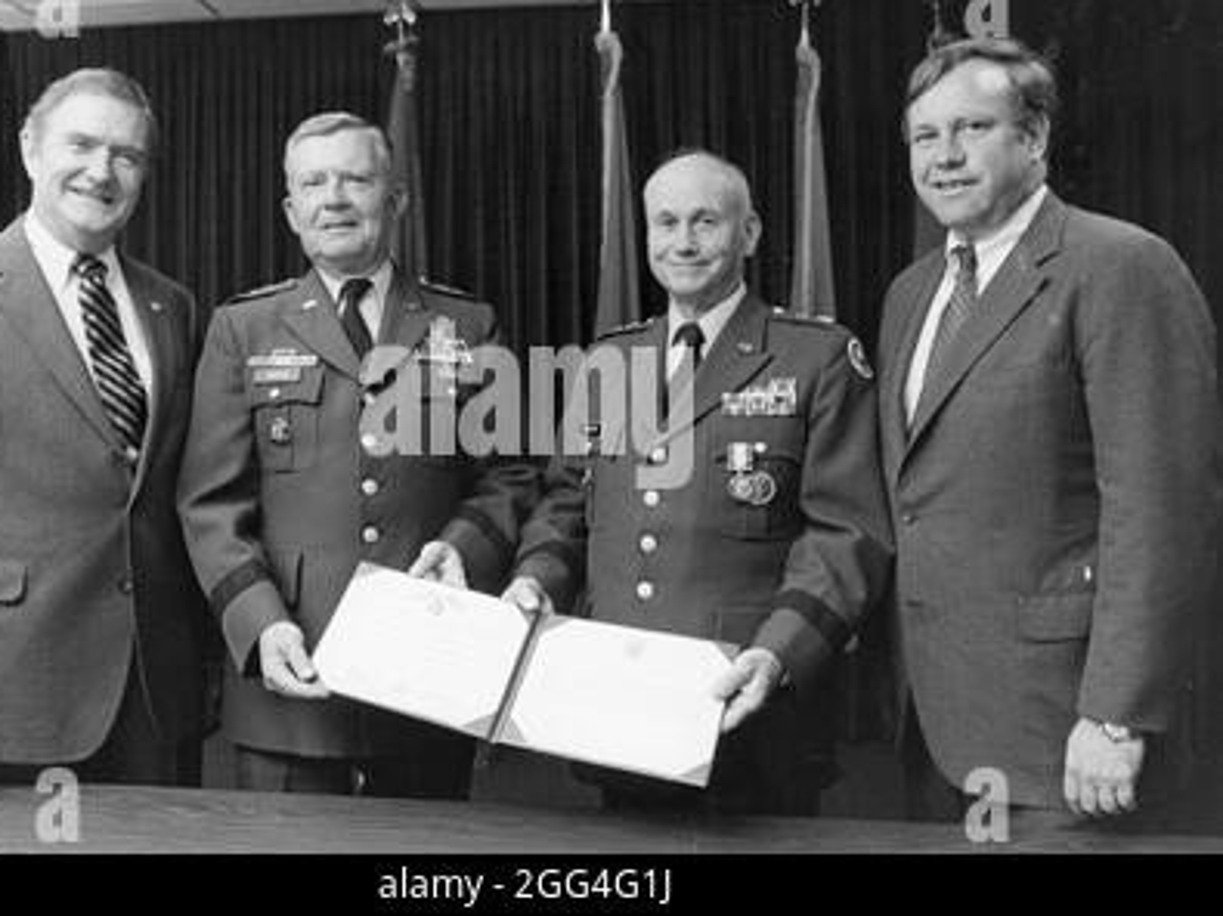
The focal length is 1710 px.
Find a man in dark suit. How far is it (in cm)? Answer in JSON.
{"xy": [32, 481], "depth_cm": 229.9}
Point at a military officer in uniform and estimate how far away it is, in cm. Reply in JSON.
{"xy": [335, 475], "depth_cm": 244.4}
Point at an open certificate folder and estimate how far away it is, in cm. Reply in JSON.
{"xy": [527, 676], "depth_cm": 208.1}
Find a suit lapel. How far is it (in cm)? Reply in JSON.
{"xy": [995, 311], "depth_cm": 216.0}
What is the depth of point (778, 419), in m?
2.340
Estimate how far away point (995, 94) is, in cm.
217.8
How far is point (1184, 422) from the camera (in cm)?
204.8
